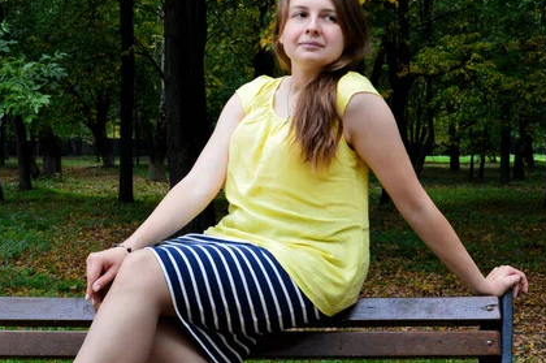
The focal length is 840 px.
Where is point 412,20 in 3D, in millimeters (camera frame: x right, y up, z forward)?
(3610, 4164, 21485)

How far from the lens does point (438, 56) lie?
17621mm

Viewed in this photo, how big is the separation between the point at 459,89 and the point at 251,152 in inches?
757

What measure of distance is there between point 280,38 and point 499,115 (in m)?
22.9

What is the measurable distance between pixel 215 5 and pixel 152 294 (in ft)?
51.4

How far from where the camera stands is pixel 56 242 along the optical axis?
13135mm

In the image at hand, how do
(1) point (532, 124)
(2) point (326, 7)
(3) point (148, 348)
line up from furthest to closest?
(1) point (532, 124), (2) point (326, 7), (3) point (148, 348)

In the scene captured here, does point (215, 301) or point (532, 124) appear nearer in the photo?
point (215, 301)

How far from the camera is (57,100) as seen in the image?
16.2 meters

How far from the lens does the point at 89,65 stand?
19.1 meters

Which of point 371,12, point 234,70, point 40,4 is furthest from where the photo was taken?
point 234,70

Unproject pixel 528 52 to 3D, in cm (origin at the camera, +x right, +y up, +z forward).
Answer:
(476, 240, 1546)

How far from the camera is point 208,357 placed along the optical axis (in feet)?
7.55

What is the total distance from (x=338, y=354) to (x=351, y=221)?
40 cm

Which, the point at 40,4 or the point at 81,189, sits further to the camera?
the point at 81,189

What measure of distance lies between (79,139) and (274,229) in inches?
2383

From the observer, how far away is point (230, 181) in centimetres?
261

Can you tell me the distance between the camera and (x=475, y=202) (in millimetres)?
21320

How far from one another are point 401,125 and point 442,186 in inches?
359

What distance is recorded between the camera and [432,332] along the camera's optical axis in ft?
8.28

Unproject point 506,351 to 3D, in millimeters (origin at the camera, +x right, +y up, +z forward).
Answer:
(707, -516, 2528)

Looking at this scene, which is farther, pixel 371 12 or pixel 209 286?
pixel 371 12

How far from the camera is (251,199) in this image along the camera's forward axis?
8.15 ft
